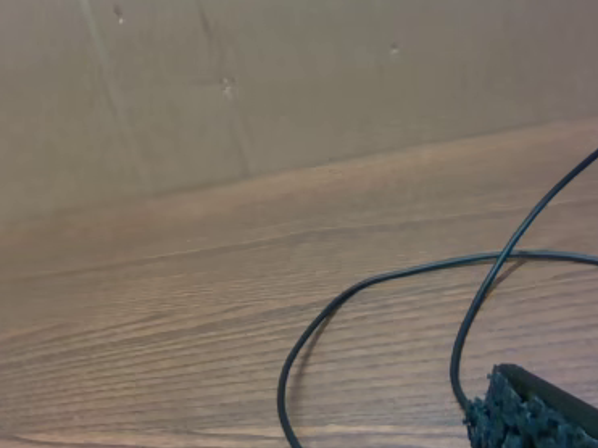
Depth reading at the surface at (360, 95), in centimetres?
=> 59.6 centimetres
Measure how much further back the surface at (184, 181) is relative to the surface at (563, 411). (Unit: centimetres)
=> 58.6 centimetres
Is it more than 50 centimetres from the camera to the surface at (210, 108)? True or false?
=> True
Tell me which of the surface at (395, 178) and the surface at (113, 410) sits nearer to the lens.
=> The surface at (113, 410)
